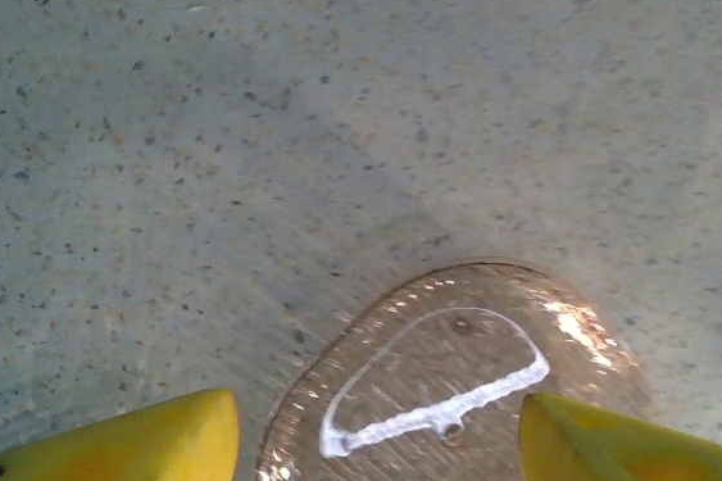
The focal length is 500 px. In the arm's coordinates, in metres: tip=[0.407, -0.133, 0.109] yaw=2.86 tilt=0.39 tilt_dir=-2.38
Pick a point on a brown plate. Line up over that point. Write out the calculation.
Brown plate: at (454, 411)
Where the gripper would land: (328, 297)
Error right in the image ≈ 0.050 m
Error up in the image ≈ -0.050 m
Image right, in the arm's axes = (cos(yaw), sin(yaw)) = (cos(2.86), sin(2.86)) = (-0.961, 0.278)
Image up, in the arm's axes = (-sin(yaw), cos(yaw)) = (-0.278, -0.961)
Move = error right × image right + error up × image up = 0.050 × (-0.961, 0.278) + (-0.050) × (-0.278, -0.961) = (-0.034, 0.062) m
Target = tip + move = (0.407, -0.133) + (-0.034, 0.062) = (0.373, -0.071) m
Distance to move = √((-0.034)² + 0.062²) = 0.071 m
Lined up before the move (within 0.02 m)? 0.071 ≥ 0.02, so no
